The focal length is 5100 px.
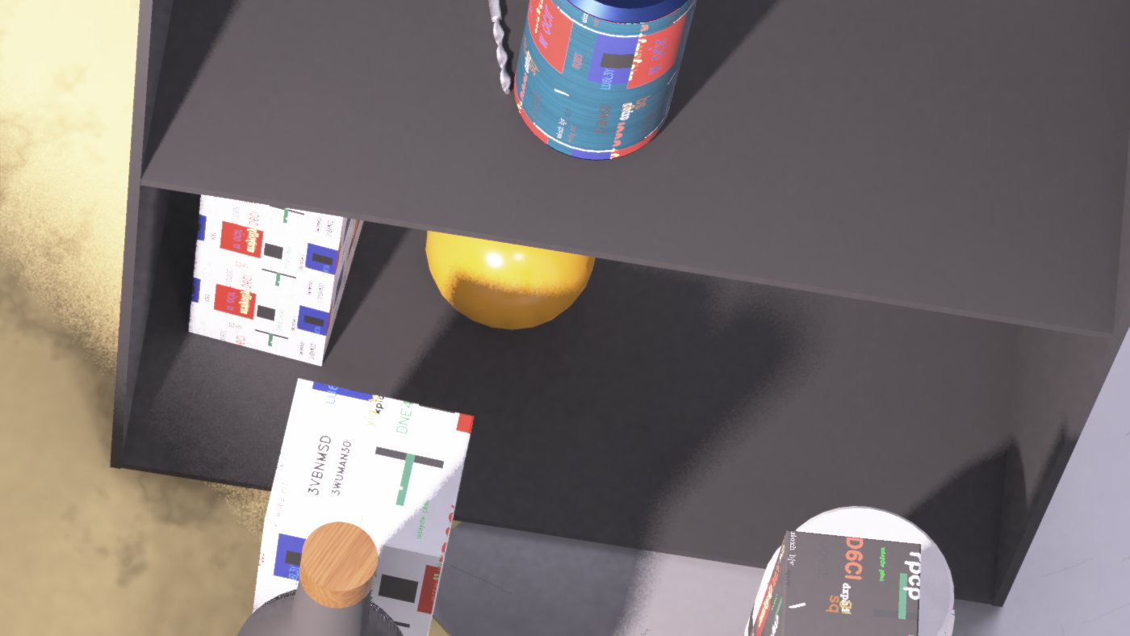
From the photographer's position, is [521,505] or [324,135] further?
[521,505]

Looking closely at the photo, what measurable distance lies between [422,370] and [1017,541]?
29.1 cm

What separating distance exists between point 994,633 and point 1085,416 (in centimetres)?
20.4

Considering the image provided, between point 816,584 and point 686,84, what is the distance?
0.795ft

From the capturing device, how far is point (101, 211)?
2.409 m

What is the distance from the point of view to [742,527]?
236.1 centimetres

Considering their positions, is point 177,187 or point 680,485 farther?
point 680,485

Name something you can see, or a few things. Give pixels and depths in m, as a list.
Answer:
- box (370, 487): 2.140 m

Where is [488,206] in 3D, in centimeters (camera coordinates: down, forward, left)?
(-4.6, 211.2, 3.2)

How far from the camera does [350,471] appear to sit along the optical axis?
7.029 ft

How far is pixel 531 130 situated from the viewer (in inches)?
83.64

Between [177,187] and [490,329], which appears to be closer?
[177,187]

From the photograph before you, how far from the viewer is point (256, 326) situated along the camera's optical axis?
7.728 feet

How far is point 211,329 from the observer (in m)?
2.369

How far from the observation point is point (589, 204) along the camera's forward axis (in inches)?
83.34

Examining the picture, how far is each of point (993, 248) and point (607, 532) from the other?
11.96 inches

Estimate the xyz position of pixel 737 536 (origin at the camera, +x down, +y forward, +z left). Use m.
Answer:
(0.101, 2.359, -0.080)

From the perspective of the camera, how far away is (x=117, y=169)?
2.421m
